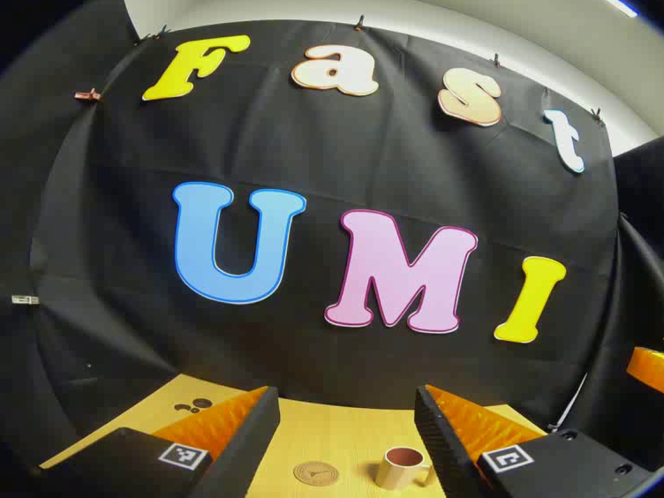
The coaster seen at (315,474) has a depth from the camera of 0.397 metres.
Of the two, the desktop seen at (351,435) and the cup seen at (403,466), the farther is the desktop.
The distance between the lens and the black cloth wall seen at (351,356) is 0.684 metres.
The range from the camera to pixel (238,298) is 0.649 metres.
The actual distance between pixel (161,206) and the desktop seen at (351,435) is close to 0.821 metres.
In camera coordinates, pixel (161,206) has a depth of 0.626 metres.
